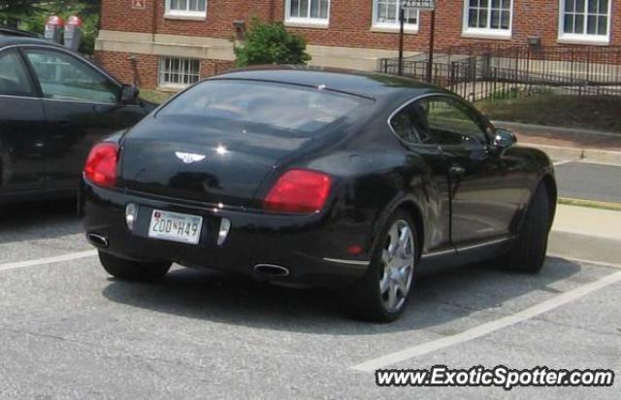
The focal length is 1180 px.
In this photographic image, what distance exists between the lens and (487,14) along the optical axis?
30.6 meters

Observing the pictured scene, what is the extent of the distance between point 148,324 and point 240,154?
3.58 ft

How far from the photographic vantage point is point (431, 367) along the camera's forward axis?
20.0 ft

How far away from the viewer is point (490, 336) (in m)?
6.94

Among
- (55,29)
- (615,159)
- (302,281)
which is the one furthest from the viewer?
(55,29)

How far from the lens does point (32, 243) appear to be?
9062 mm

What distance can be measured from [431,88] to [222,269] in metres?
2.24

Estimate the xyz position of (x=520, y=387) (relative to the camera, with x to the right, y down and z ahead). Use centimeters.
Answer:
(104, 93, 586)

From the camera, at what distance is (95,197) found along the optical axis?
23.4 ft

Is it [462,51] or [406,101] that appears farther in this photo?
[462,51]

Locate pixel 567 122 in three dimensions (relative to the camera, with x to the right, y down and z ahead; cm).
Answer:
(478, -144, 2200)

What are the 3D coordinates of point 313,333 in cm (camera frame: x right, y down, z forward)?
(2, 76, 669)

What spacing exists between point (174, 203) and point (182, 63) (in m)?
29.4

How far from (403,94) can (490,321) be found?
1563 mm

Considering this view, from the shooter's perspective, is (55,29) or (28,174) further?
(55,29)

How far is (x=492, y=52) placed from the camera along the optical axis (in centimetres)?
2984

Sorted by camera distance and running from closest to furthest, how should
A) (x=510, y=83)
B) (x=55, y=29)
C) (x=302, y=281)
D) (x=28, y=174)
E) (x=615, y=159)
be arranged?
(x=302, y=281), (x=28, y=174), (x=615, y=159), (x=55, y=29), (x=510, y=83)

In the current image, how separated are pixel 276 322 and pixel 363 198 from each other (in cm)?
90

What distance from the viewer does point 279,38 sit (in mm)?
29297

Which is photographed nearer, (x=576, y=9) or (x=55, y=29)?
(x=55, y=29)

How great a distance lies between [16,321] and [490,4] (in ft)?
83.4

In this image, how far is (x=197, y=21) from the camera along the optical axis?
115 ft

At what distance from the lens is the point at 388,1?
105ft
